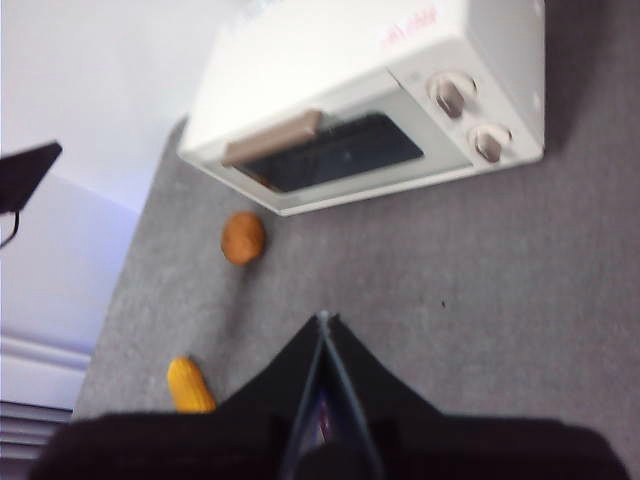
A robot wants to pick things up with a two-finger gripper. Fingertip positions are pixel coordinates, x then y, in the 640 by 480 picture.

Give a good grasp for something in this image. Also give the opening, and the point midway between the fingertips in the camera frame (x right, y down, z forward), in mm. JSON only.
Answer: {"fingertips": [[236, 267], [257, 213]], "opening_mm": 90, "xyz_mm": [-123, 3, 686]}

